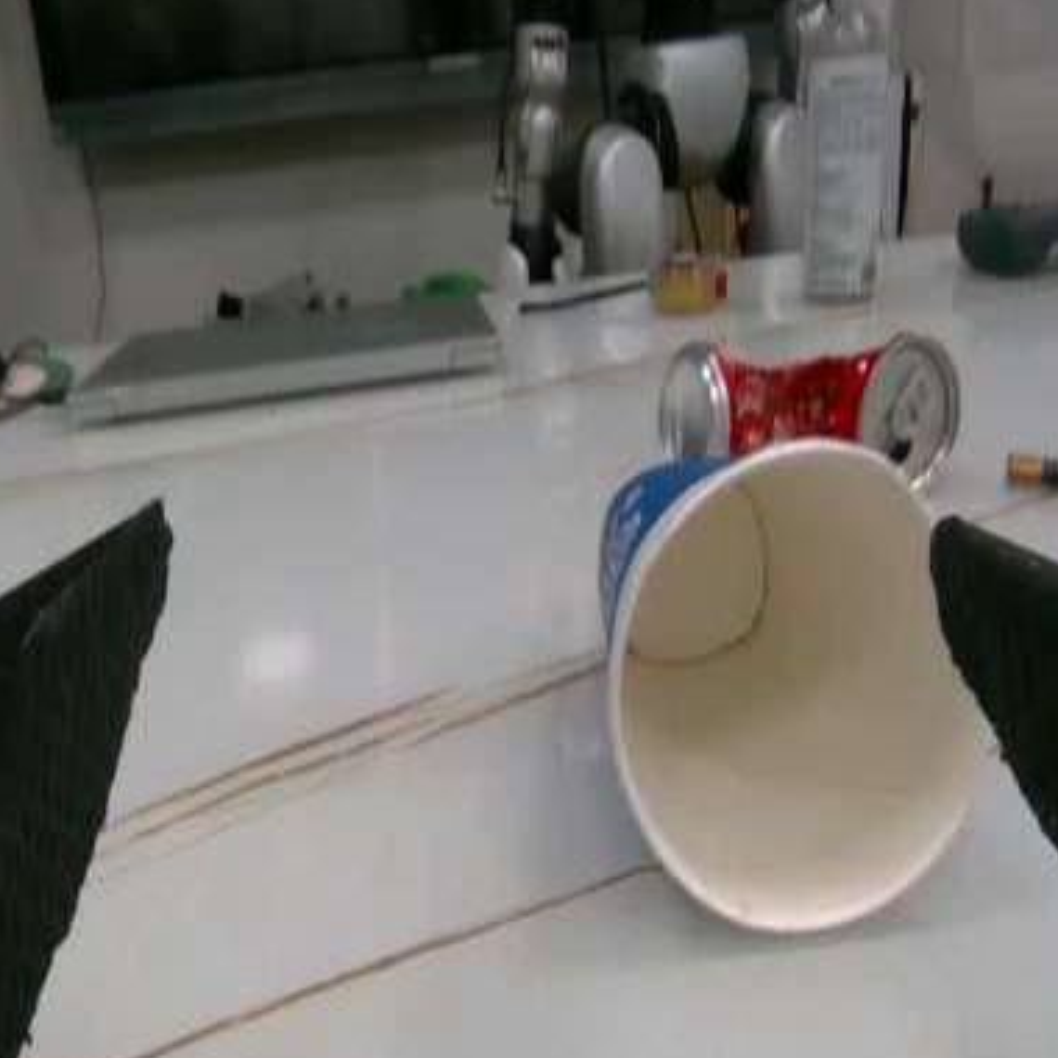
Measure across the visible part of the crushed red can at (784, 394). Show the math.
Actual size ≈ 13.2 cm
Opposite edges: (665, 381), (958, 415)
Size in the image = √((958 - 665)² + (415 - 381)²) = 295 px
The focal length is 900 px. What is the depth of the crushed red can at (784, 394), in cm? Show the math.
Distance from the camera = focal length × actual size / size in the image = 900 × 13.2 / 295 = 40.3 cm
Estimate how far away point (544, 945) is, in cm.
22.9
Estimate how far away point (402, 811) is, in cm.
27.4
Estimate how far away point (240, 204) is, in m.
2.390
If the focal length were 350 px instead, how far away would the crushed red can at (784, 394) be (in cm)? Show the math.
Distance from the camera = focal length × actual size / size in the image = 350 × 13.2 / 295 = 15.7 cm
